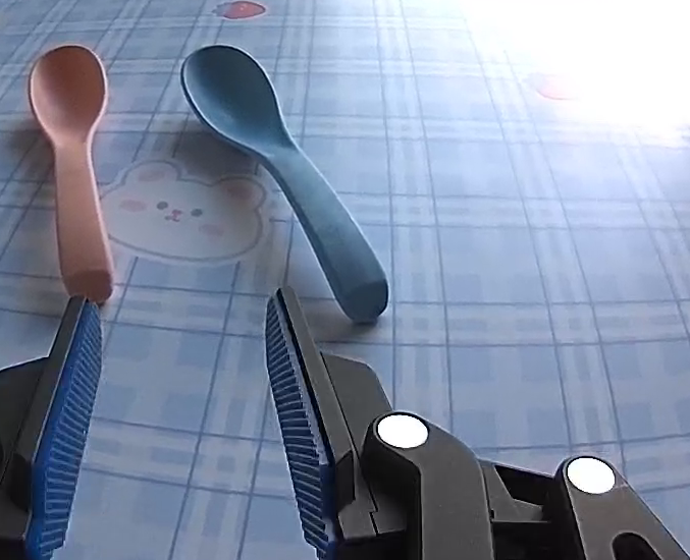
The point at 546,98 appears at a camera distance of 279 millimetres.
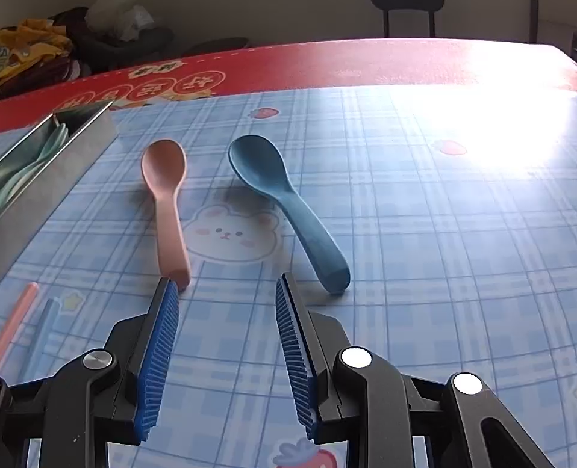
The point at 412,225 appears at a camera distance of 219 millimetres.
